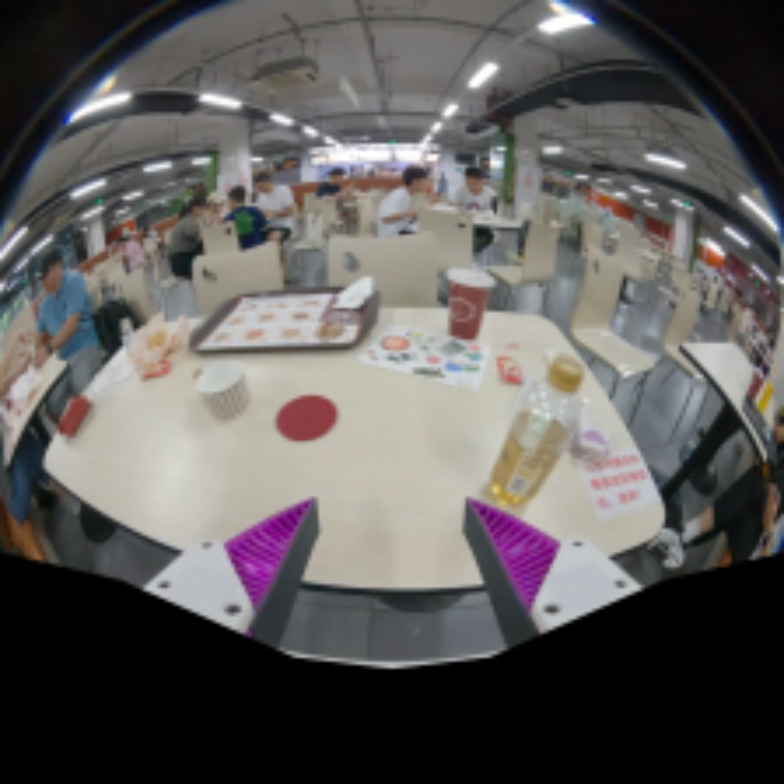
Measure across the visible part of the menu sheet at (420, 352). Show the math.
Actual size ≈ 20.6 cm
Opposite edges: (376, 341), (485, 370)
Size in pixels = √((485 − 376)² + (370 − 341)²) = 113 px
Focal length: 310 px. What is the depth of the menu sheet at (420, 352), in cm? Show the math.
Depth = focal length × actual size / size in pixels = 310 × 20.6 / 113 = 56.5 cm
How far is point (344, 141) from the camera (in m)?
5.637
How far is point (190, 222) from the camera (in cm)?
185.9
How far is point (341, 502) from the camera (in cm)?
31.5
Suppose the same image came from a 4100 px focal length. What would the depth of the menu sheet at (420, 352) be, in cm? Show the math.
Depth = focal length × actual size / size in pixels = 4100 × 20.6 / 113 = 747.4 cm
